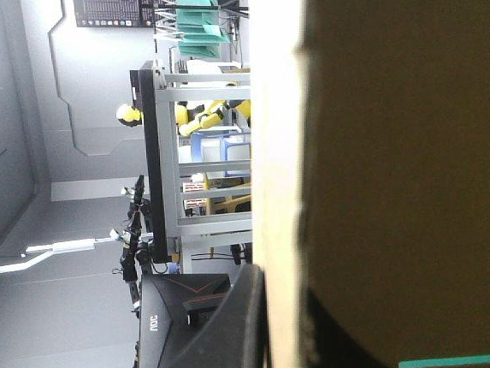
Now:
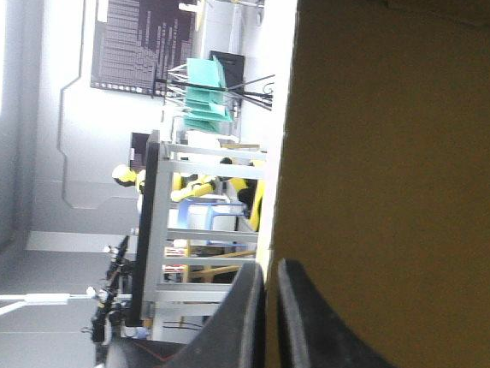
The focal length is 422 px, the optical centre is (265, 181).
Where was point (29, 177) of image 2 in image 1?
[36, 130]
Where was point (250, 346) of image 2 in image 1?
on the gripper
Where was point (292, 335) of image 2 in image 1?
on the gripper
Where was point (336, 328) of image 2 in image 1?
on the gripper
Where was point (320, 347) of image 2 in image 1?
on the gripper
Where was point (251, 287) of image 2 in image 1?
on the gripper
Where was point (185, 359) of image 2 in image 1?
on the gripper
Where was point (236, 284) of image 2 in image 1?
on the gripper
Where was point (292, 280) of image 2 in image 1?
on the gripper
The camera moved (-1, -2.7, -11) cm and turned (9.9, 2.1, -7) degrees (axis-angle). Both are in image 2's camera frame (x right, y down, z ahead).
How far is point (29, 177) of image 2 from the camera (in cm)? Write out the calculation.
Match in image 1: (36, 130)
Lens distortion: small
Corrected for the turn = (36, 130) rotated by (-9.9, -2.1, 7) degrees = (22, 174)
Parallax in x = 22 − 29 = -7 px, too small to triangulate
Depth by eye ≈ 447.9 cm
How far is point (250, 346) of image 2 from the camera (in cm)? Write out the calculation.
Match in image 1: it moves with the camera, so can't triangulate
Depth by eye ≈ 7.8 cm
